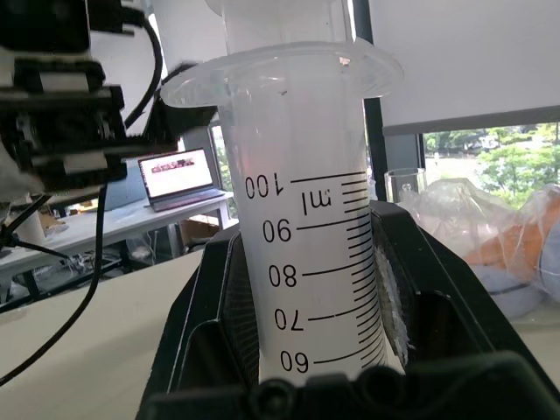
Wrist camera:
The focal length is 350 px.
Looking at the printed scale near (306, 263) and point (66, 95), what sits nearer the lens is the printed scale near (306, 263).
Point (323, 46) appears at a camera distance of 7 centimetres.
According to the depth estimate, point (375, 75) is 8 centimetres from the camera.
